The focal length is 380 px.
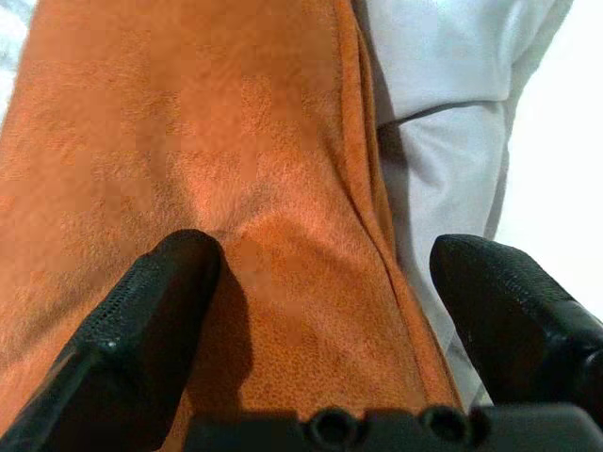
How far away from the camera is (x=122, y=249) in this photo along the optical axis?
10.0 centimetres

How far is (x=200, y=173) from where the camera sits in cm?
10.8

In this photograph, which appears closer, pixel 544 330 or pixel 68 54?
pixel 544 330

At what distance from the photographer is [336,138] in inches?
4.54

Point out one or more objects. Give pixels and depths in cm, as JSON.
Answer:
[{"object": "orange fabric", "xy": [187, 121], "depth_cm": 11.2}]

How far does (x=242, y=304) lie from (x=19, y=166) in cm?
7.9

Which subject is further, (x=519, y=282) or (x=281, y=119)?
(x=281, y=119)

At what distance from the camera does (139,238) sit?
0.336 ft

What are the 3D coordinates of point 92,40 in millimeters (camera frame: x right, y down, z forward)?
(-66, -58, 120)

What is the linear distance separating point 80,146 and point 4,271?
3.9cm

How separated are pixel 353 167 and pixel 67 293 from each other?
0.272 feet

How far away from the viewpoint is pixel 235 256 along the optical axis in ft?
0.338

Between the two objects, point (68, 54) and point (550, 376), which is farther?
point (68, 54)

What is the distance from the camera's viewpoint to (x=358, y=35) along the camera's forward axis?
13.6cm

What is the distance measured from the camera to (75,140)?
0.364 feet

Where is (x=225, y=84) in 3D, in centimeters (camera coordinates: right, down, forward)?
(-2.3, -4.1, 11.3)

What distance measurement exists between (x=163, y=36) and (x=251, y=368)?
102mm

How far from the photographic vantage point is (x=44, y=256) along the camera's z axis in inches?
3.90
